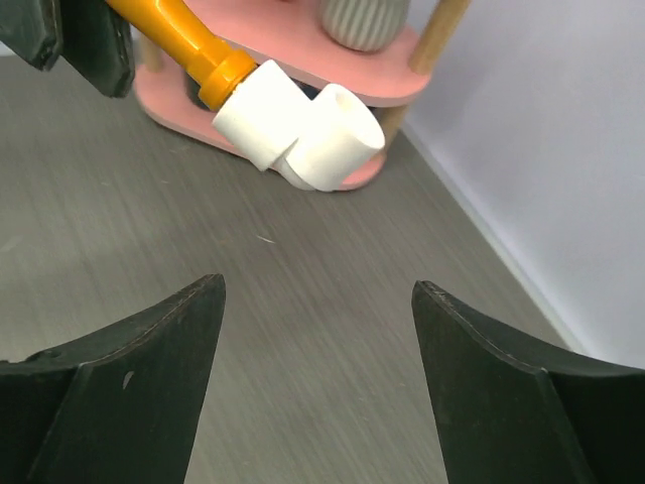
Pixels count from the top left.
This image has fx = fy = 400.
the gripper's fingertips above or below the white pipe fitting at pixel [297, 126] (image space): below
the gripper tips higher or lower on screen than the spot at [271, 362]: higher
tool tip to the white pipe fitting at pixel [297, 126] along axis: 0.04 m
